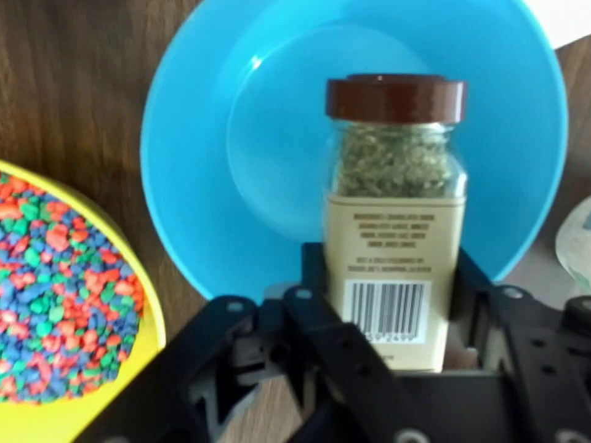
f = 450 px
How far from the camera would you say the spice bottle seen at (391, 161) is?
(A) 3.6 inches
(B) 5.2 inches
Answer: (B) 5.2 inches
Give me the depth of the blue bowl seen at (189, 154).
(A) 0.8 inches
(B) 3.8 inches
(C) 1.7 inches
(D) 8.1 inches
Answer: (D) 8.1 inches
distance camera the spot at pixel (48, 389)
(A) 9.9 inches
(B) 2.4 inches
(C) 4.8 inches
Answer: (A) 9.9 inches
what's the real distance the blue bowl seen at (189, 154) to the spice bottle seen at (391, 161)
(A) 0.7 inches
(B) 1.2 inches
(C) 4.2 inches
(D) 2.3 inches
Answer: (C) 4.2 inches
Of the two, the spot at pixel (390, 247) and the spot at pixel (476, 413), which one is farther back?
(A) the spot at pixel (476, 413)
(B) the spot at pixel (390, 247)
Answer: (B) the spot at pixel (390, 247)
